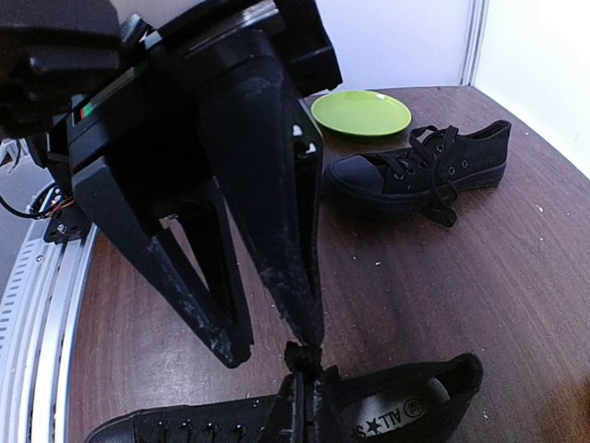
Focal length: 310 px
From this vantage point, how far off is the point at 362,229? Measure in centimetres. roughly 30.2 centimeters
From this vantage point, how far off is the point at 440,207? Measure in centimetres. roughly 29.6 centimeters
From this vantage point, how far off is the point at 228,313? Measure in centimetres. roughly 10.7 centimeters
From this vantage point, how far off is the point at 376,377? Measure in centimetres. roughly 15.8 centimeters
